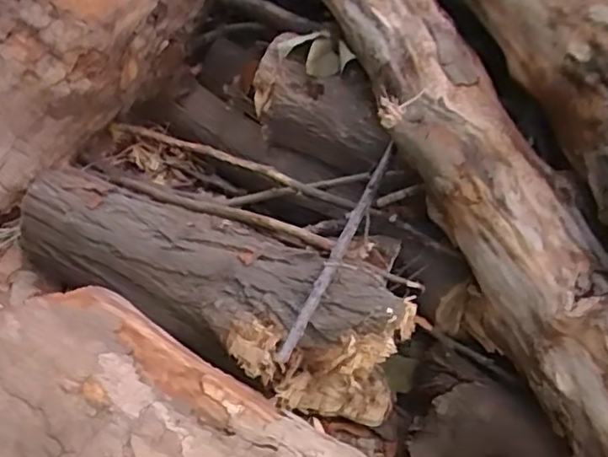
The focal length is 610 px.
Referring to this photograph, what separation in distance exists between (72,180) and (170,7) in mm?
455

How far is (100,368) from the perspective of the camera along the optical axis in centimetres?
63.4

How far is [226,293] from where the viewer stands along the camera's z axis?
32.38 inches

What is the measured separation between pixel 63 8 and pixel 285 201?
1.622 feet

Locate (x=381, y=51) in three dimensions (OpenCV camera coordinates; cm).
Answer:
(11.7, -26.8, 92.4)

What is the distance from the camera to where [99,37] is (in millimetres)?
1040

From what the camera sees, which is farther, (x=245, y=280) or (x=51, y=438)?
(x=245, y=280)

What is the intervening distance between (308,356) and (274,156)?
0.509 m

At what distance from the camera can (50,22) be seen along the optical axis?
3.252ft

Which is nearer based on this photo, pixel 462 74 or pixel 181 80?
pixel 462 74

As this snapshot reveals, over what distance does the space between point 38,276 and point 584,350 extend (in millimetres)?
865

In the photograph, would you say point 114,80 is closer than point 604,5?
No

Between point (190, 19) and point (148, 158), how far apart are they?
29.7cm

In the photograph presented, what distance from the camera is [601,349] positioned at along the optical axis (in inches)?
25.26

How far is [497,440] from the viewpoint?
820mm

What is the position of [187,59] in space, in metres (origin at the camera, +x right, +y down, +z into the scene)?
(-0.255, -0.369, 1.337)

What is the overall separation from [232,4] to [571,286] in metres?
1.015

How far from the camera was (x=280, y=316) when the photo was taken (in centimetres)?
78.1

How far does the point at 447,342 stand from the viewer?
849mm

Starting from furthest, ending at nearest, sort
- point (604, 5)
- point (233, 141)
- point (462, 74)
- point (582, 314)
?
point (233, 141) > point (462, 74) > point (604, 5) > point (582, 314)

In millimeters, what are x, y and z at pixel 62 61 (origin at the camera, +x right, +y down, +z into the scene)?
(-399, -277, 1012)

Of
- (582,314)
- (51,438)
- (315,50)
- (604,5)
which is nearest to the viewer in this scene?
(51,438)

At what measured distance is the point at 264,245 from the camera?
2.813 ft
